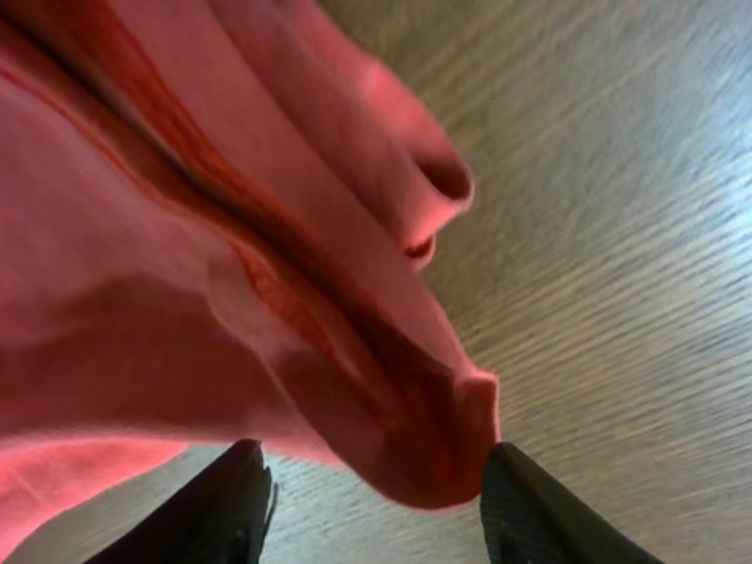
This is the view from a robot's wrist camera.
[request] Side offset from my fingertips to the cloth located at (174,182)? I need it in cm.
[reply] 3.7 cm to the left.
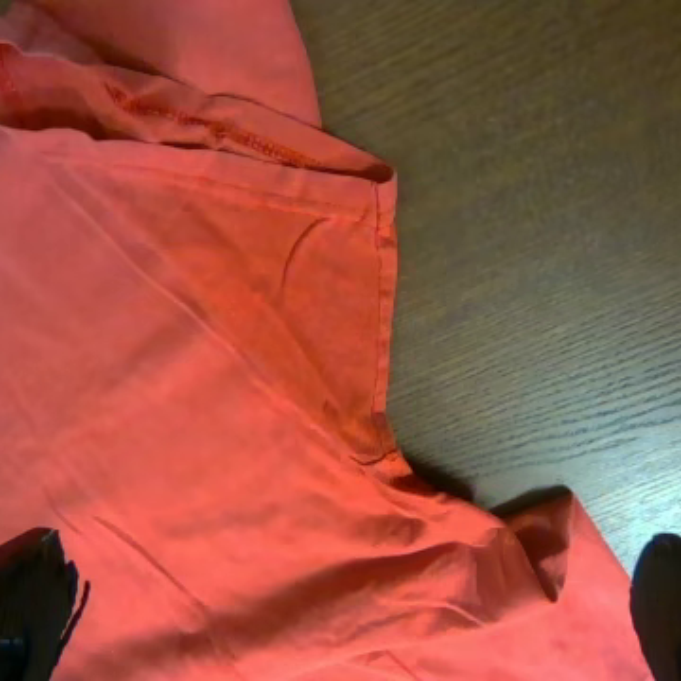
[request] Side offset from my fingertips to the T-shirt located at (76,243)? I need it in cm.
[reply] 12.3 cm to the left.
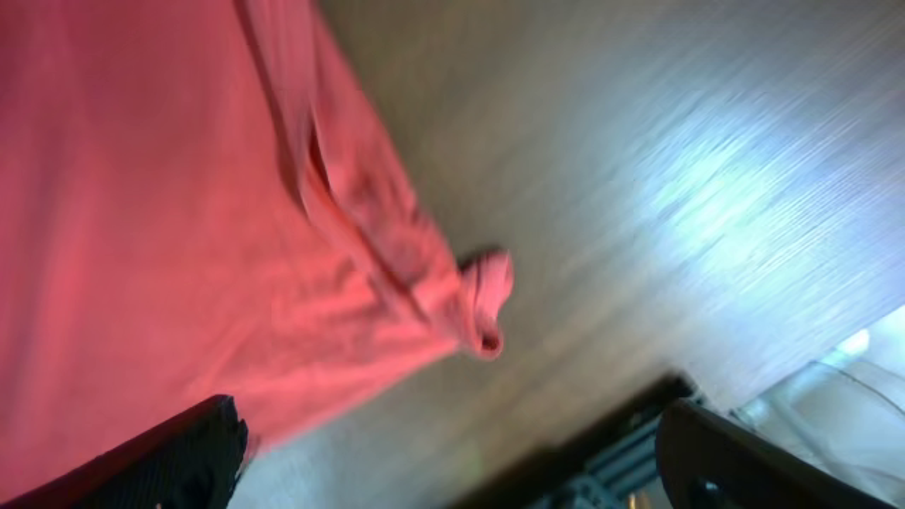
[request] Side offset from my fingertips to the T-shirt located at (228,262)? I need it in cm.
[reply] 13.7 cm to the left.
